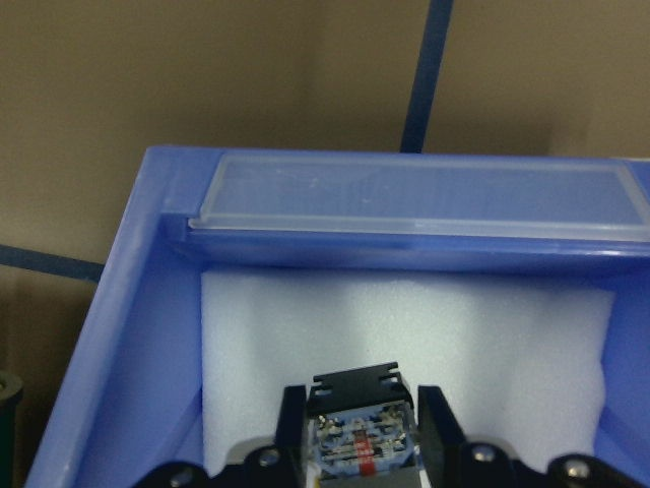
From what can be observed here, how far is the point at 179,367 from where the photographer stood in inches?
6.97

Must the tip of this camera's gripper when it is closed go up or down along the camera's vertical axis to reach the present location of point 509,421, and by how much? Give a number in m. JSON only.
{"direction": "down", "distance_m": 0.019}

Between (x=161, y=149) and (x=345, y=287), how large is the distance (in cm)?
8.9

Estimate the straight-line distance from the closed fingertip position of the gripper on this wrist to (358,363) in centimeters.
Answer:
4.2

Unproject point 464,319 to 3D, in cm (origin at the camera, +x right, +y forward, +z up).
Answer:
(5.7, 19.7, -3.2)

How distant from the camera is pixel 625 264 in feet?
0.549

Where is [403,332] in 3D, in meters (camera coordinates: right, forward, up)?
(0.032, 0.199, -0.037)

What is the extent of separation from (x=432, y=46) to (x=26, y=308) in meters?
0.231

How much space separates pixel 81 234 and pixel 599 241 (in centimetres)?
21.9

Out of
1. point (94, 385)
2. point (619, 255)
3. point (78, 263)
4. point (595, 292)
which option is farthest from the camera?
point (78, 263)

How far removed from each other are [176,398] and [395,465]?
0.275 feet

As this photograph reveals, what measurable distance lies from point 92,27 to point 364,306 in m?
0.173

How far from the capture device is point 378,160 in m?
0.169

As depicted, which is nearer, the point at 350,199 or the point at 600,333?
the point at 350,199

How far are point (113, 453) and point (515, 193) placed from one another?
0.483 feet

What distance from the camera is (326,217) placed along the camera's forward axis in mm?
155

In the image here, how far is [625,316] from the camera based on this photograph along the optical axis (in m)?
0.186

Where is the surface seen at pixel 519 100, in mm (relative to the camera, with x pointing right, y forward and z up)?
(86, 211, 64)

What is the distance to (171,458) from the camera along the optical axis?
0.174 metres

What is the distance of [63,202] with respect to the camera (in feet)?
0.738

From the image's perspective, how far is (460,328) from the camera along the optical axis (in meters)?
0.198

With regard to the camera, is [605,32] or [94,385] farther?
[605,32]

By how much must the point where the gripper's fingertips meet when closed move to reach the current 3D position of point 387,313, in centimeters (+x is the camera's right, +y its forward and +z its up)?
(1.3, 3.8, 2.9)

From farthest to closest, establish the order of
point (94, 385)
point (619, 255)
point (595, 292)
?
point (595, 292)
point (619, 255)
point (94, 385)

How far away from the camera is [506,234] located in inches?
6.01

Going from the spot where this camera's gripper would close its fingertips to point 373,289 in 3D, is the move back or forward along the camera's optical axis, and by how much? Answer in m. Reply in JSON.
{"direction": "forward", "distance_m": 0.036}

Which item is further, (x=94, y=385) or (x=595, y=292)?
(x=595, y=292)
